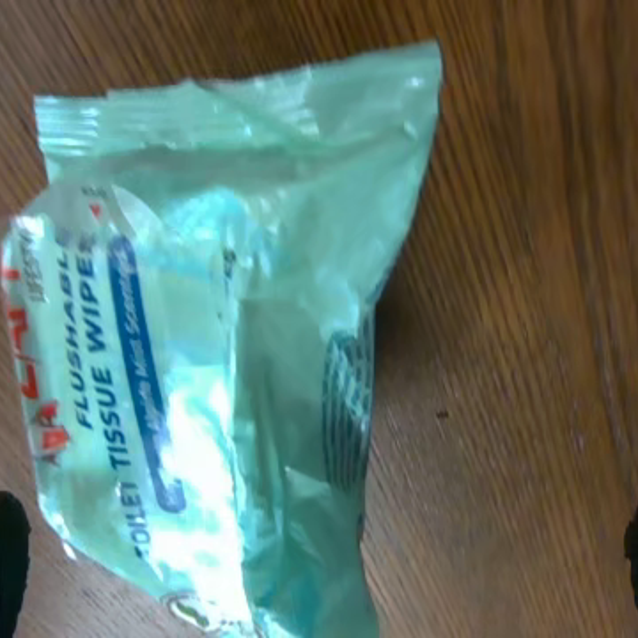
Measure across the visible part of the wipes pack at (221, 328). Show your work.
True size ≈ 6.1 cm
Edge pixels: (5, 303), (373, 346)
Size in the image = √((373 - 5)² + (346 - 303)²) = 371 px
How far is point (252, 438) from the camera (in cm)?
9.0
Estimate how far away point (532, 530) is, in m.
0.165
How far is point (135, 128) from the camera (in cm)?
10.3
